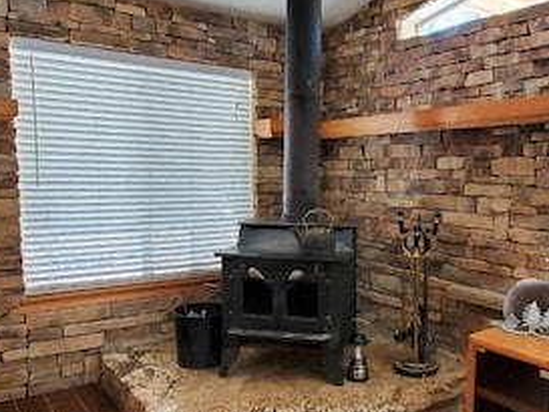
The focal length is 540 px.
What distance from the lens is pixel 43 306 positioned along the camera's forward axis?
10.6ft

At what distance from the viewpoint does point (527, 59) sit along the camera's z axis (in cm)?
261

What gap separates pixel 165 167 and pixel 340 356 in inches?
67.6

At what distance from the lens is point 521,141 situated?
8.72 feet

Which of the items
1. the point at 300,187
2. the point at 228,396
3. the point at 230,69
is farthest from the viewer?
the point at 230,69

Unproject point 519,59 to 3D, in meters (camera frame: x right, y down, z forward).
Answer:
(1.25, -0.74, 2.65)

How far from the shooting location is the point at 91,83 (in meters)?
3.35

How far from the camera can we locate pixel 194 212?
12.3 feet

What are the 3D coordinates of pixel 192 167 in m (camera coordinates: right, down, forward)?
(-0.54, -0.25, 3.72)

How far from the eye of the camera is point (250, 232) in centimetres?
307

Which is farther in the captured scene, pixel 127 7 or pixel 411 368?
pixel 127 7

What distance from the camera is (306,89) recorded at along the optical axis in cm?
311

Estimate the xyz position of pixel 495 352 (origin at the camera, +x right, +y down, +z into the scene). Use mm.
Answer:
(889, 588, 2046)

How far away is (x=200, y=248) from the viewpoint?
376 cm

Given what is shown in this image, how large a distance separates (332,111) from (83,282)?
2.07 metres

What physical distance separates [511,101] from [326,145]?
5.70ft

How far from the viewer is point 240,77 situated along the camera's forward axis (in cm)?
384

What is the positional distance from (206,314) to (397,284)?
1.25 metres

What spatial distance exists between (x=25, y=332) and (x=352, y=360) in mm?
1871

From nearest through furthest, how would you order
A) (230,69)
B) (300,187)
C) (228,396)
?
(228,396)
(300,187)
(230,69)

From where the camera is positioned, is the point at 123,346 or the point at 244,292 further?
the point at 123,346

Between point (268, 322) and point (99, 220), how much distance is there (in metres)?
1.31

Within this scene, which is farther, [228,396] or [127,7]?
[127,7]
